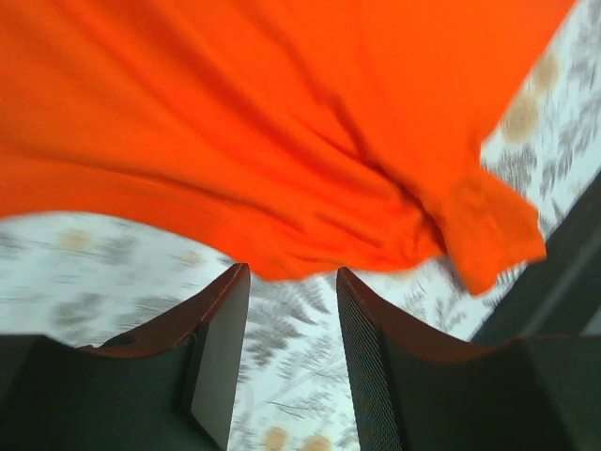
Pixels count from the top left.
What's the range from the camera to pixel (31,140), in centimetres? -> 19.0 cm
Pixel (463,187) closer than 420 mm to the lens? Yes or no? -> yes
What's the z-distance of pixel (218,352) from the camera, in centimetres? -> 9.3 cm
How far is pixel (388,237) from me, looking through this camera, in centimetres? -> 26.6 cm
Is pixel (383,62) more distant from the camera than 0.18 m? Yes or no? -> yes
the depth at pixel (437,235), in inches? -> 10.8 in
